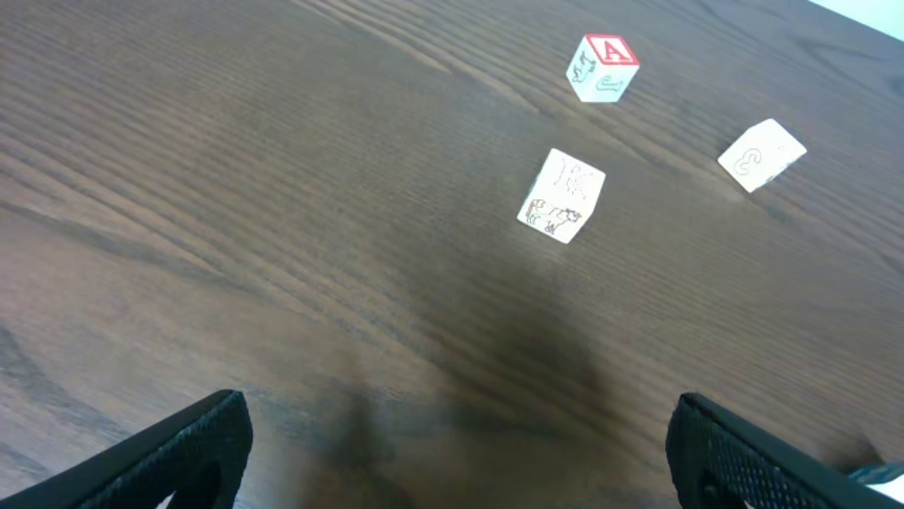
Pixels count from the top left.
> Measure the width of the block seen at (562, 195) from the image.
That'd be about 3.1 cm.
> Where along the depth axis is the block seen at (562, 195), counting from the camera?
21.9 cm or so.
